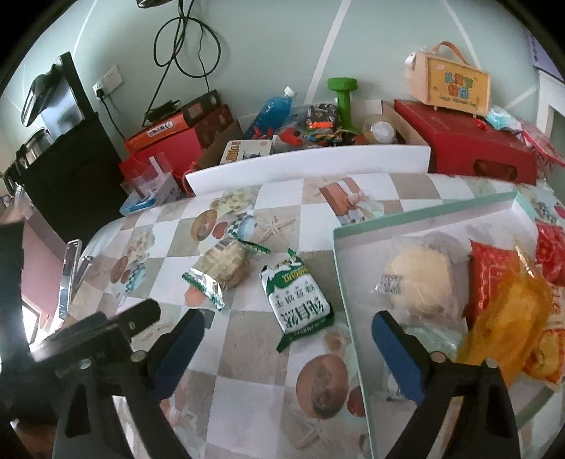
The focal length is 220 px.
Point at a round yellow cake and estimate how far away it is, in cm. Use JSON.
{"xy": [418, 279], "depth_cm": 12.6}
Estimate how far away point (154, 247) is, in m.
0.285
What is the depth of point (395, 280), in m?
0.132
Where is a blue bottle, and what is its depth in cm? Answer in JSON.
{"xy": [275, 109], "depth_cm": 44.0}
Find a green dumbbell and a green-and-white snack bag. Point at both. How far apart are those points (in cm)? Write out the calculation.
Green dumbbell: pixel (343, 95), depth: about 41.2 cm
Green-and-white snack bag: pixel (298, 300), depth: about 16.7 cm
Offset in the image plane: about 42.6 cm
Depth offset = 41.2 - 16.7 = 24.5 cm
Straight-line distance = sqrt(offset in the image plane^2 + depth offset^2) = sqrt(42.6^2 + 24.5^2) = 49.1 cm
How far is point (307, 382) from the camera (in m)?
0.144
